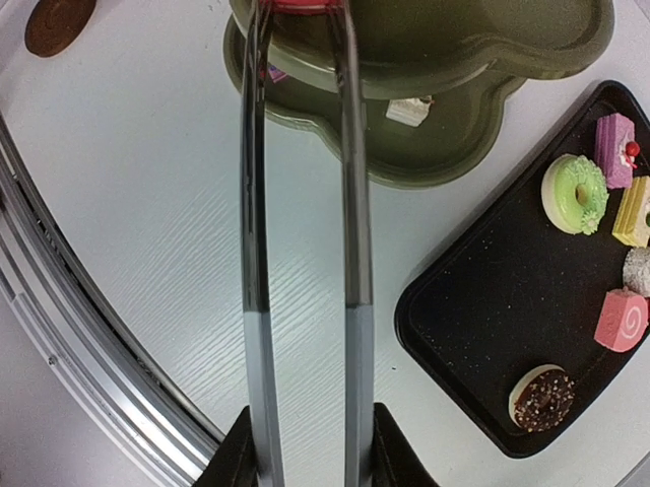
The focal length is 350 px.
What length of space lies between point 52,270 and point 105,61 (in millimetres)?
222

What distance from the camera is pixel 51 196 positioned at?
0.29 m

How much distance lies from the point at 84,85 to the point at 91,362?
285 millimetres

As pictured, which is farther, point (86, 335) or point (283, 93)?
point (86, 335)

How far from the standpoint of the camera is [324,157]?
275 mm

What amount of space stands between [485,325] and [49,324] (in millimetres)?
434

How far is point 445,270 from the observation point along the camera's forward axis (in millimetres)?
277

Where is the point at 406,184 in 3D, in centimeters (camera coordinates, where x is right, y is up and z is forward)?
(6.8, 4.6, 26.1)

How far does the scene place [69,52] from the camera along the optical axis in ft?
0.91

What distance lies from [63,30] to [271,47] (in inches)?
13.52

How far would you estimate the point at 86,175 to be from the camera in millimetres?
287

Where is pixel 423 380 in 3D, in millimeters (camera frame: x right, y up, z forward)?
(94, -122, 286)

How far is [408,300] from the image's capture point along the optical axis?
0.27 m

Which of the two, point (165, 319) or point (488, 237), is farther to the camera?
point (165, 319)

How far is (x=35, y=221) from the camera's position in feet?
0.96

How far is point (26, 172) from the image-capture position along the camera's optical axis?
0.955ft

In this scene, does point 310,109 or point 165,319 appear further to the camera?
point 165,319
